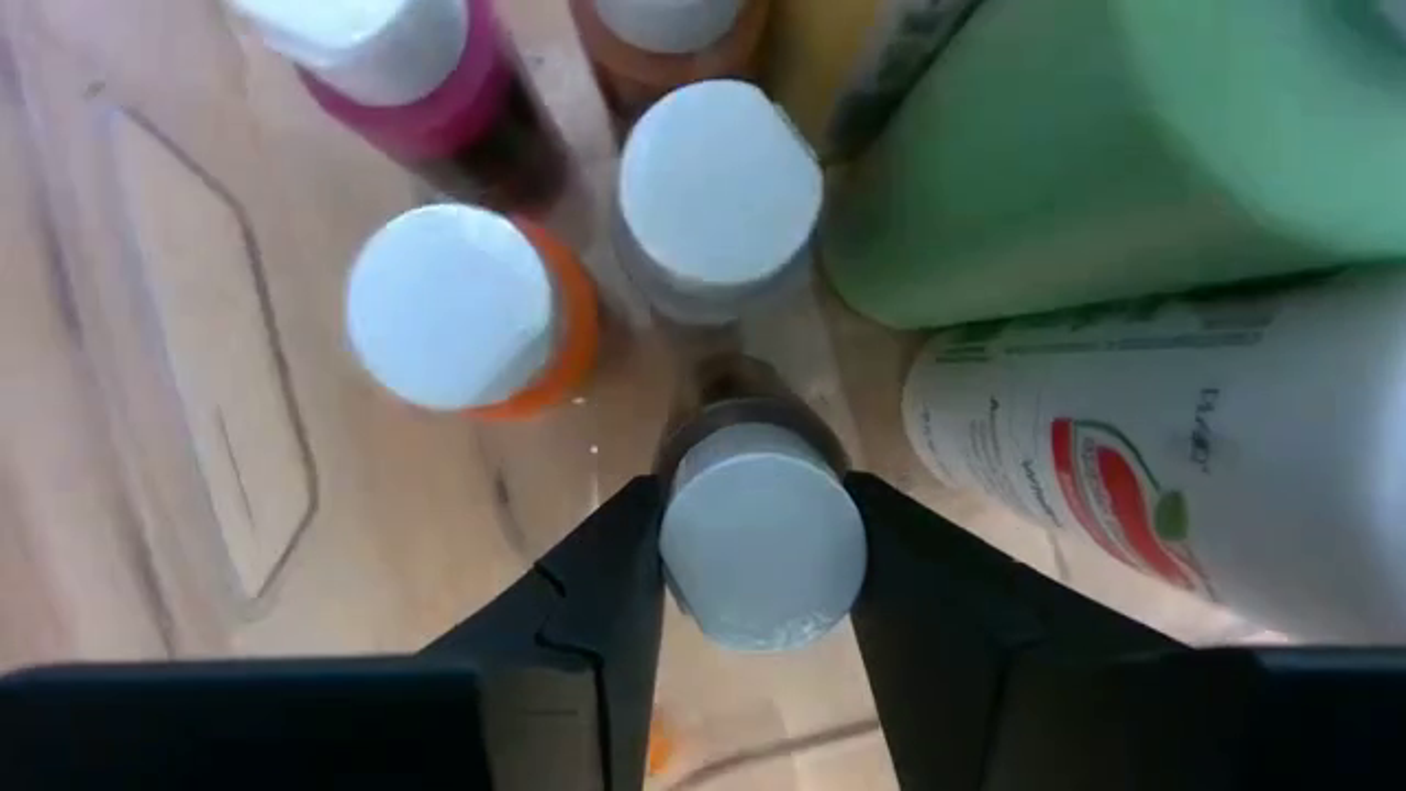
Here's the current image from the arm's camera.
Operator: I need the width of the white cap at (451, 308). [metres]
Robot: 0.026
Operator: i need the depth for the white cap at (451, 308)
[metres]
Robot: 0.092
